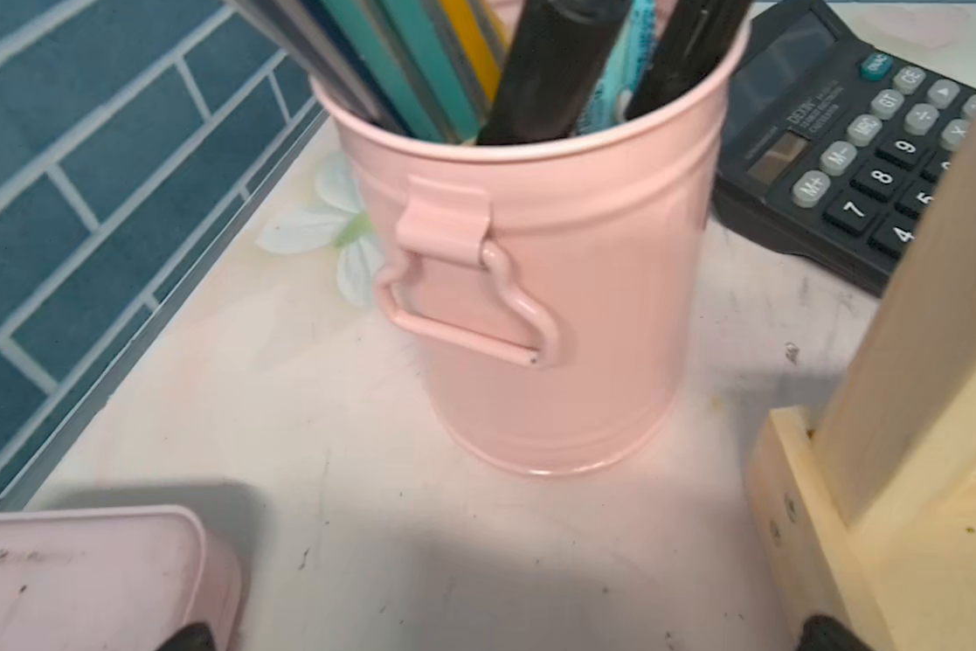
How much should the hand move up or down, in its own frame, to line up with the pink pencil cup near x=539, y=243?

4.5 centimetres up

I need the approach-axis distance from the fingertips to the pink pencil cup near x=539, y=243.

4.2 centimetres

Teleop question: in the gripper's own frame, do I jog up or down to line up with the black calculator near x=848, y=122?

up

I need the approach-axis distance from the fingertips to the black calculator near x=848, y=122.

17.9 centimetres

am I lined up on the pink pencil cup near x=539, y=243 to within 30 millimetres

no

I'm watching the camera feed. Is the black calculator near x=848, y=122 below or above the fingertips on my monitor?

above

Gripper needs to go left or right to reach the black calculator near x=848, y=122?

right

